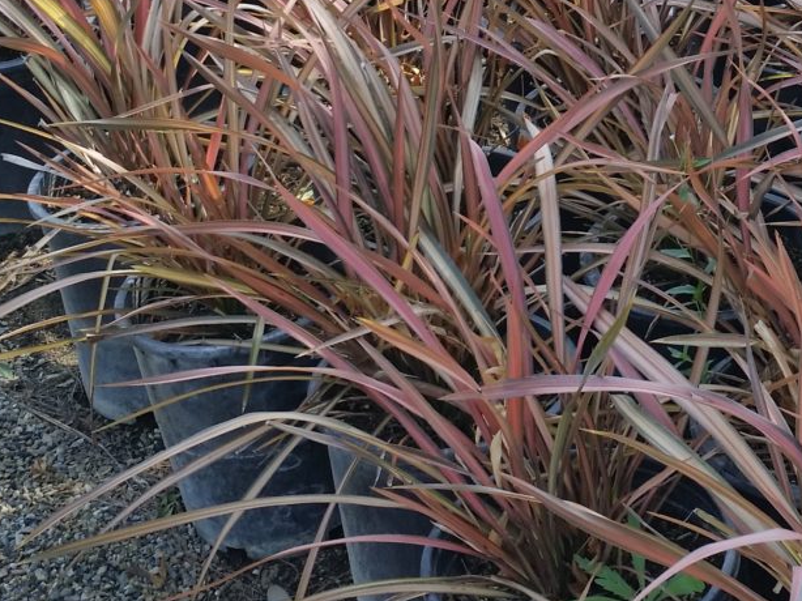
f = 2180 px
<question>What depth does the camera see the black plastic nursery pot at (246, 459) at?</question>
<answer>2.15 m.</answer>
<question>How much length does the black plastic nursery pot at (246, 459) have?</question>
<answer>0.31 m.</answer>
